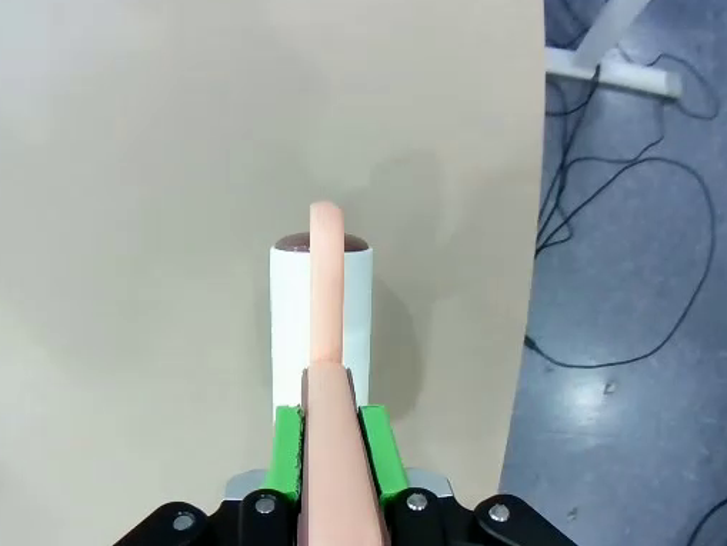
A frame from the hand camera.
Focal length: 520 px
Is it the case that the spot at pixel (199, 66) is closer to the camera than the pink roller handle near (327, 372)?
no
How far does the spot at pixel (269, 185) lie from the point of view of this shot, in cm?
28.2
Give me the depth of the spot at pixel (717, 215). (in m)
1.050
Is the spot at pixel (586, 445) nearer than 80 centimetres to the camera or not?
no
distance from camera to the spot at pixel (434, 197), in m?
0.268
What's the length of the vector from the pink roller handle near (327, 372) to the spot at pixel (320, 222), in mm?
53
